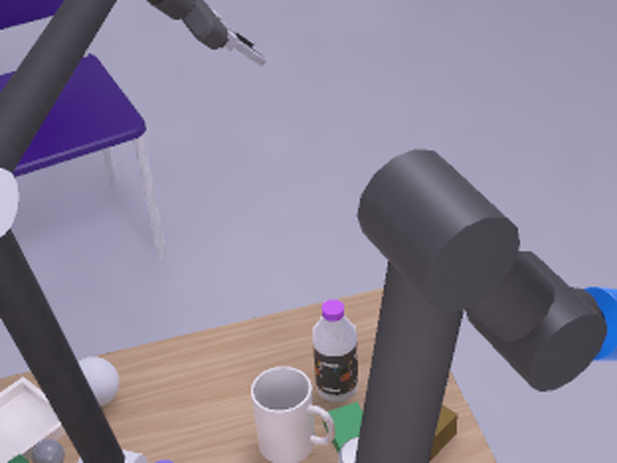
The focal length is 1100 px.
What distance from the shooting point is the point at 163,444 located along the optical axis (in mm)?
1539

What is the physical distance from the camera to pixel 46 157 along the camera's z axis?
284.1 centimetres

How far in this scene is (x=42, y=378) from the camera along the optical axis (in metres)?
1.159

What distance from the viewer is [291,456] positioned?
58.54 inches

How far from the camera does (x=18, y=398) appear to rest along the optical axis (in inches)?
63.54

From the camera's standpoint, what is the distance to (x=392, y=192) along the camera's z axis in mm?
978

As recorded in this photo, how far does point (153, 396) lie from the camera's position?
5.268 feet

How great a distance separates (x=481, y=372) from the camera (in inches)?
111.34
